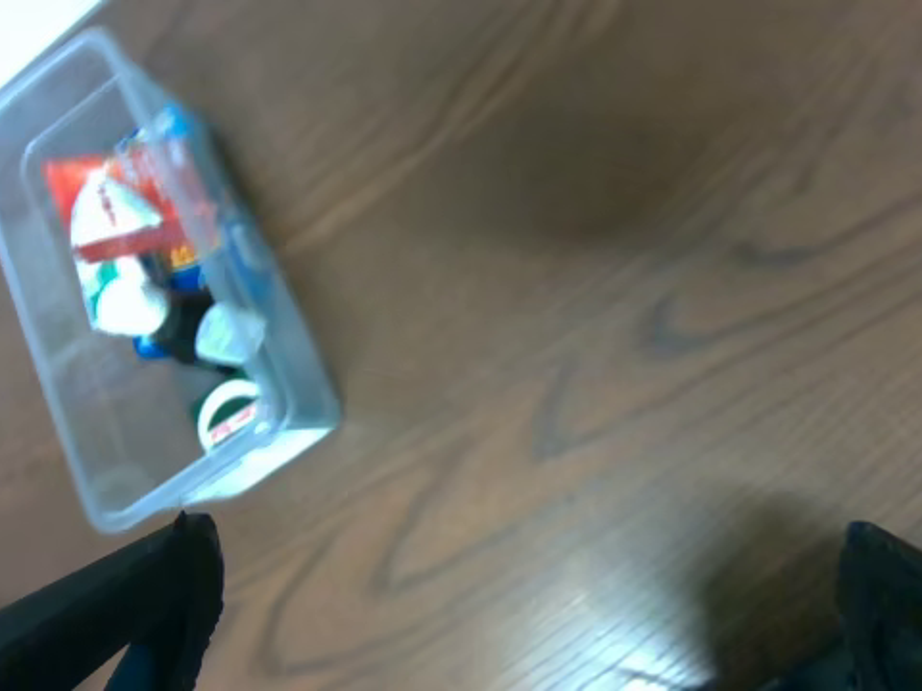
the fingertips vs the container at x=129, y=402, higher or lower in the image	lower
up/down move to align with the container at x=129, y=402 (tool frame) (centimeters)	down: 15
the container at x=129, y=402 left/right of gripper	left
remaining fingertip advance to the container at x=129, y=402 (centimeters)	31
